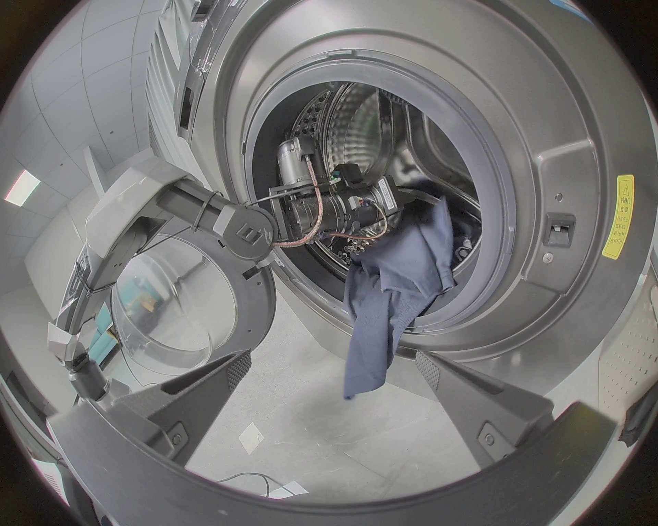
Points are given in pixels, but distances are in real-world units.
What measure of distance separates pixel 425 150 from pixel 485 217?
29.8 centimetres

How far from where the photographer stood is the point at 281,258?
33.2 cm

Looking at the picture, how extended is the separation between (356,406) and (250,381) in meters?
0.451

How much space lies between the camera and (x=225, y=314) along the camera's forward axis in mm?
347

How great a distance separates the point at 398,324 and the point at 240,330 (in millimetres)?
337

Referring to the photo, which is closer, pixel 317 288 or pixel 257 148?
pixel 257 148

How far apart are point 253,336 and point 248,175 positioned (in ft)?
1.139

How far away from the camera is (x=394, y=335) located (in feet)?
0.733

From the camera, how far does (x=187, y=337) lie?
1.130ft

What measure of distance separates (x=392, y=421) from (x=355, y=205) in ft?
1.661

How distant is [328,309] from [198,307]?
28.1 centimetres

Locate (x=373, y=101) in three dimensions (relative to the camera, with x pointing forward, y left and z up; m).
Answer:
(0.302, -0.097, 0.356)

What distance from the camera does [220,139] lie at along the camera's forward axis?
207mm

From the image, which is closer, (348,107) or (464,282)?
(464,282)

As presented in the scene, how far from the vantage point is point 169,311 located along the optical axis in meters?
0.307

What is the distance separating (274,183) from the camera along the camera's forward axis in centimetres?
26.8

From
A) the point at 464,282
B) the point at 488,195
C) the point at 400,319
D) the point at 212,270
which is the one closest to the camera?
the point at 488,195

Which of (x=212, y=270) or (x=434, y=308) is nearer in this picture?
(x=434, y=308)

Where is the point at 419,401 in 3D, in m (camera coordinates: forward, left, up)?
(0.354, -0.231, -0.359)

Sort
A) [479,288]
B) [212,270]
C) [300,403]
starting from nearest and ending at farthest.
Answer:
1. [479,288]
2. [212,270]
3. [300,403]

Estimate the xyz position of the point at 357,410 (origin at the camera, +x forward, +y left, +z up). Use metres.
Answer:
(0.398, -0.078, -0.409)

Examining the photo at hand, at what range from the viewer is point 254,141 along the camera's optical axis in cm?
17.1

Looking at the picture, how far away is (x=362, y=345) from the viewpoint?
232 millimetres
